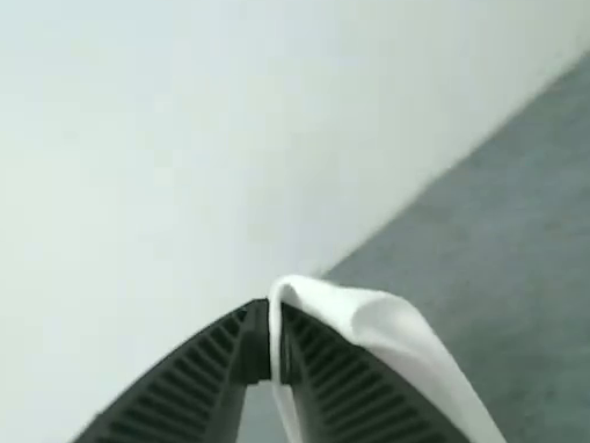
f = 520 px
<question>Figure out whether the surface at (536, 51) or the grey table seen at (581, 212) is nearer the camera.</question>
<answer>the grey table seen at (581, 212)</answer>
<question>Is the separation between the pale wall seen at (164, 118) and the camera under 14 in?</question>
<answer>no</answer>
<question>Work out how far the surface at (466, 290) is from the camera's viewpoint.</question>
<answer>20.2 in</answer>
<question>What distance separates the surface at (135, 326) from the camera?</question>
<answer>20.9 in</answer>
<question>Which lies at a shorter distance from the camera: the surface at (130, 252) or the surface at (362, 430)?</question>
<answer>the surface at (362, 430)</answer>
<question>Depth of the surface at (237, 65) from the viewer?</question>
<answer>19.0 in</answer>
